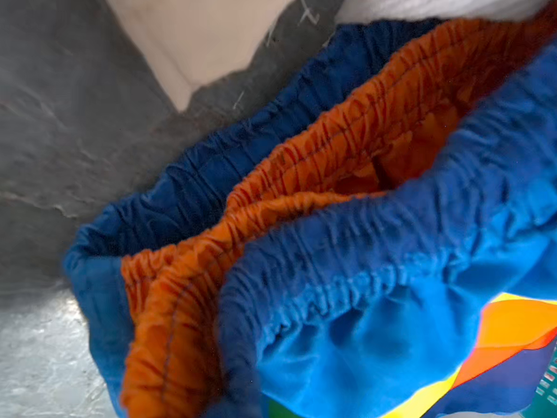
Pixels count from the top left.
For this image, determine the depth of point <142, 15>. In camera coordinates, point <142, 15> has a depth of 66 mm.
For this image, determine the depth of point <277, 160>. In camera coordinates, point <277, 160> has a depth of 83 mm.
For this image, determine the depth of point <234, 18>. In camera coordinates, point <234, 18> has a depth of 81 mm.
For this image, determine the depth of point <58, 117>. In camera coordinates, point <58, 117> has a depth of 62 mm.
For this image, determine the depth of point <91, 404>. In camera coordinates, point <91, 404> has a depth of 98 mm.
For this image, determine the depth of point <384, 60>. In camera coordinates, point <384, 60> has a depth of 97 mm.
